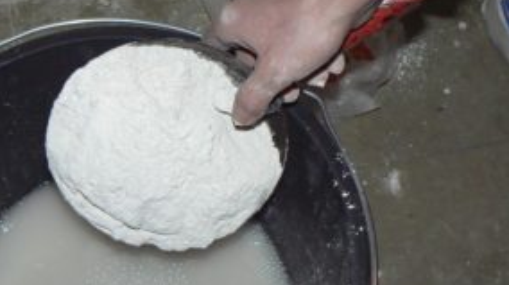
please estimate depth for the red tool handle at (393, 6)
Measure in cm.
Around 92.1 centimetres

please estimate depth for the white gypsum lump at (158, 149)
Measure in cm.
Around 92.2 centimetres

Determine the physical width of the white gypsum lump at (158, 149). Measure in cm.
Around 15.4 centimetres

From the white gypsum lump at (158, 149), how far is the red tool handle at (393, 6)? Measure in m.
Around 0.207 metres

